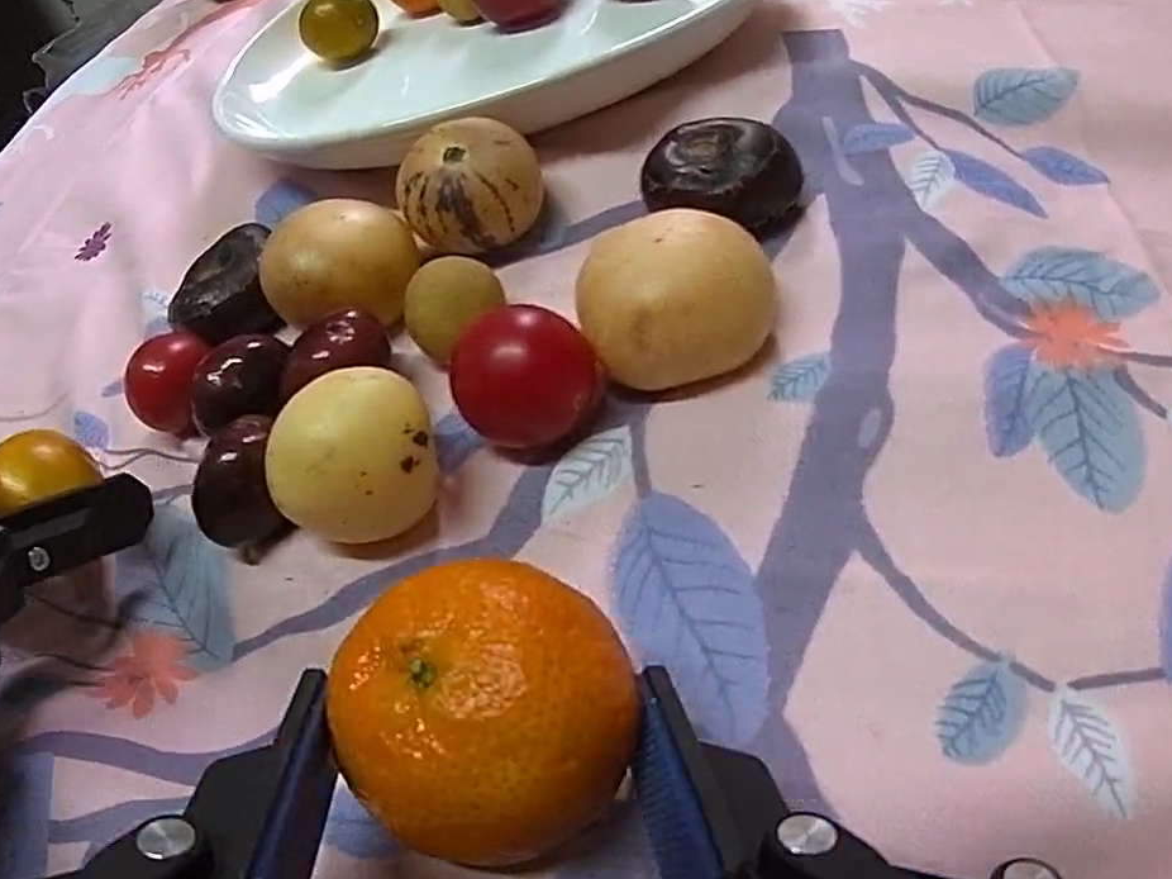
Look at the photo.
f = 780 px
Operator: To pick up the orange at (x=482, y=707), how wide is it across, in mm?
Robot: Approx. 43mm
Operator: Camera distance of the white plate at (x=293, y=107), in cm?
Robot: Approx. 32.0cm
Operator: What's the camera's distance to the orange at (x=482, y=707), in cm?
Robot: Approx. 9.8cm
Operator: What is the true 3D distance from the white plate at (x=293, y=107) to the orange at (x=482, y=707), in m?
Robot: Approx. 0.315m
